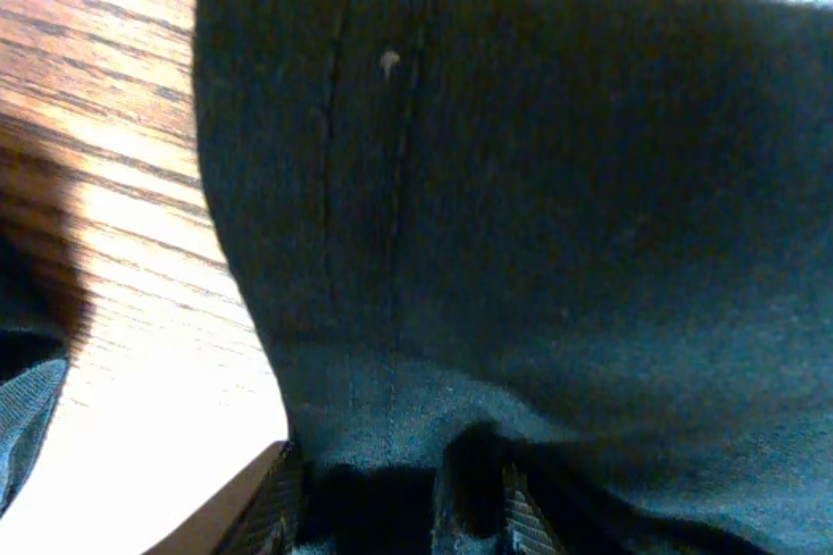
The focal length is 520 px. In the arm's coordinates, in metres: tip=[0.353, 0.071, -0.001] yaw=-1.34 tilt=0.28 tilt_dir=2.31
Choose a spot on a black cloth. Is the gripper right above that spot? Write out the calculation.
Black cloth: at (564, 224)
Spot straight below the gripper: (396, 468)
Error right in the image ~ 0.021 m
Error up in the image ~ 0.050 m
Image right, in the arm's axes = (cos(yaw), sin(yaw)) = (cos(-1.34), sin(-1.34)) = (0.229, -0.973)
Image up, in the arm's axes = (-sin(yaw), cos(yaw)) = (0.973, 0.229)
Move = error right * image right + error up * image up = 0.021 * (0.229, -0.973) + 0.050 * (0.973, 0.229) = (0.053, -0.009) m
Goal = tip + move = (0.353, 0.071) + (0.053, -0.009) = (0.406, 0.062) m
Distance to move = sqrt(0.053**2 + (-0.009)**2) = 0.054 m
Lined up (within 0.02 m)? 0.054 >= 0.02, so no
